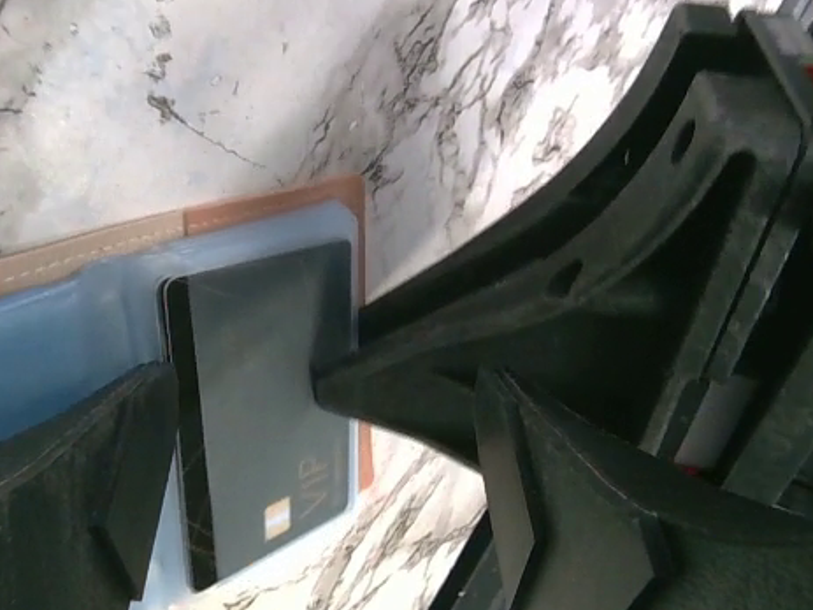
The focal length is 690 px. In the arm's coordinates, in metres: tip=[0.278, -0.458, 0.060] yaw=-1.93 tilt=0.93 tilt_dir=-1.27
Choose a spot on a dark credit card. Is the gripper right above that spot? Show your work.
Dark credit card: at (255, 408)
Where the gripper would land: (246, 344)
Offset right in the picture ≈ 0.000 m
Offset up in the picture ≈ -0.018 m
Picture right, in the arm's axes = (cos(yaw), sin(yaw)) = (cos(-1.93), sin(-1.93)) = (-0.352, -0.936)
Picture up, in the arm's axes = (-sin(yaw), cos(yaw)) = (0.936, -0.352)
Move = offset right × picture right + offset up × picture up = 0.000 × (-0.352, -0.936) + (-0.018) × (0.936, -0.352) = (-0.017, 0.006) m
Target = tip + move = (0.278, -0.458) + (-0.017, 0.006) = (0.261, -0.452) m
Length of the move = √((-0.017)² + 0.006²) = 0.018 m
Lined up (within 0.02 m)? 0.018 < 0.02, so yes
